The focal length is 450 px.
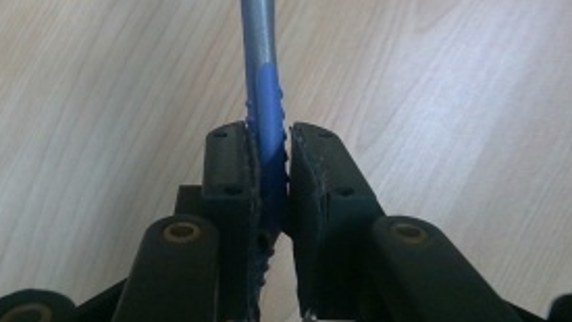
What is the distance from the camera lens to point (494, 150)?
0.679ft

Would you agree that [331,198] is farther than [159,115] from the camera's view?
No

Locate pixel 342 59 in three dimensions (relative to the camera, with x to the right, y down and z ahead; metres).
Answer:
(0.024, -0.045, 0.202)

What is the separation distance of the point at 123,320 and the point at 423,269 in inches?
1.63

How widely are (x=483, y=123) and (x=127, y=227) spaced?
16.1cm

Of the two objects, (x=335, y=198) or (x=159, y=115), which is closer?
(x=335, y=198)

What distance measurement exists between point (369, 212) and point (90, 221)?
150 millimetres

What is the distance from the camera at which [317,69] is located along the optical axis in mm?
201

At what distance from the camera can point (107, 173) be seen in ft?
0.628

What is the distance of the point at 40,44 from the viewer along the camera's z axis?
0.190m

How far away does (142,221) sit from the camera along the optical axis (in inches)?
7.57

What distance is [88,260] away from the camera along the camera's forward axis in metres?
0.190

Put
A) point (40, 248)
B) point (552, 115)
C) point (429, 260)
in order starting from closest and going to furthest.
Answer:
point (429, 260) < point (40, 248) < point (552, 115)

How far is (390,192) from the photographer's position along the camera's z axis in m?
0.202

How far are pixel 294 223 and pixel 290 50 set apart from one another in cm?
12.2

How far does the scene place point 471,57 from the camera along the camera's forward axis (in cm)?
20.7

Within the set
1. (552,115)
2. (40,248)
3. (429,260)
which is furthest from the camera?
(552,115)

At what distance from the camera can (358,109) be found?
202mm

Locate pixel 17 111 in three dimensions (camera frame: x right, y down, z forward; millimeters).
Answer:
(-121, -22, 188)

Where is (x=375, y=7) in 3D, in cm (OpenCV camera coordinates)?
(3.9, -6.8, 20.4)

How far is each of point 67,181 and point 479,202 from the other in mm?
179

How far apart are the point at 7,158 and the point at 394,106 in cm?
17.3

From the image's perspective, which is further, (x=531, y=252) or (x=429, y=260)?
(x=531, y=252)
